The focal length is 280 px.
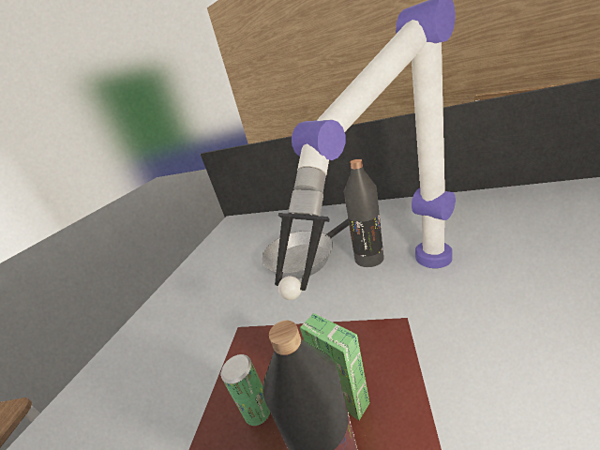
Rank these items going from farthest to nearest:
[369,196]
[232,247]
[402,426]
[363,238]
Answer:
[232,247] → [363,238] → [369,196] → [402,426]

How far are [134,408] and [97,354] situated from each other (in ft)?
0.852

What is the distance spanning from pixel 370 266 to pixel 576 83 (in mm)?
856

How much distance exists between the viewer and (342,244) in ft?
3.193

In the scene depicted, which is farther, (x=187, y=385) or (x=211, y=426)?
(x=187, y=385)

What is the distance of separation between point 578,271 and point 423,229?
0.346m

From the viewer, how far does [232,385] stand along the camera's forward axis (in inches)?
17.91

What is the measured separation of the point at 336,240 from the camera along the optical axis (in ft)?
3.293

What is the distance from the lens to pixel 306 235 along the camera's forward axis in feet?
3.344

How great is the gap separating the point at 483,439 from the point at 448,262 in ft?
1.376

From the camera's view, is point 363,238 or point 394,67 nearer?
point 394,67

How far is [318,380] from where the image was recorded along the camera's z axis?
0.957ft

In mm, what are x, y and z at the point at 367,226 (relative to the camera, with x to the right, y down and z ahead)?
(185, 4, 768)

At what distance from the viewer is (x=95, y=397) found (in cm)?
64.7

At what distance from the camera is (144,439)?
21.15 inches

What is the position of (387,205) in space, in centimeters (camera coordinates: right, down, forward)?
(35.6, -7.8, 114.7)

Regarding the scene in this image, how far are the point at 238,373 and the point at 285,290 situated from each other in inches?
6.16

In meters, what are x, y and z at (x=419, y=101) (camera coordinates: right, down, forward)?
(0.249, -0.257, 0.589)

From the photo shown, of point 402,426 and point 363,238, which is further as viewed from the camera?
point 363,238

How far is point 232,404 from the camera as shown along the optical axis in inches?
21.99

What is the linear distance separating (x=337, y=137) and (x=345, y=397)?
0.455 metres

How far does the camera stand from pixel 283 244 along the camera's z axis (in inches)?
19.69

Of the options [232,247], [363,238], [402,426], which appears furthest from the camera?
[232,247]
